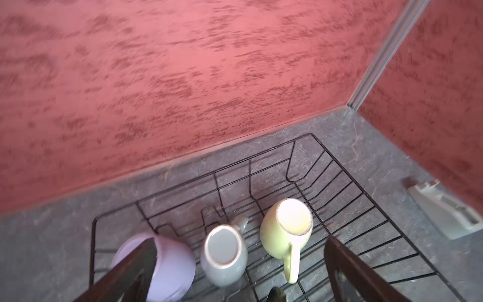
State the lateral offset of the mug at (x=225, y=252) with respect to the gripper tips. 2 cm left
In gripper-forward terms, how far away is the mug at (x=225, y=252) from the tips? about 9 cm
